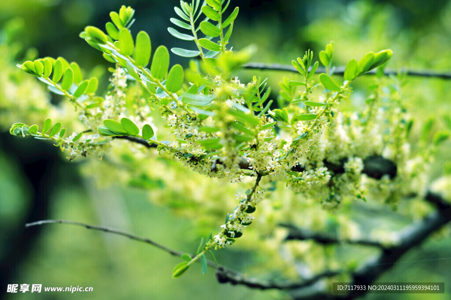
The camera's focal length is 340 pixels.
- Guess how far the small oval leaflet at (160, 62) is from the lens.
- Somewhere near 13.1 centimeters.
- What is the distance between the camera and the thin twig at (108, 230)?
- Estimated at 17.6 centimeters.
- In this picture, how far from the camera is pixel (334, 155)?
- Maybe 17.4 centimeters.
- Depth reading at pixel (255, 170)?
- It's 13.9 centimeters away.
- how far is the thin twig at (108, 230) from the small oval leaflet at (160, 62) in real life
- I'd say 9.4 centimeters.
- Measured from the camera, is pixel (125, 40) farther than pixel (353, 144)? (yes/no)
- no
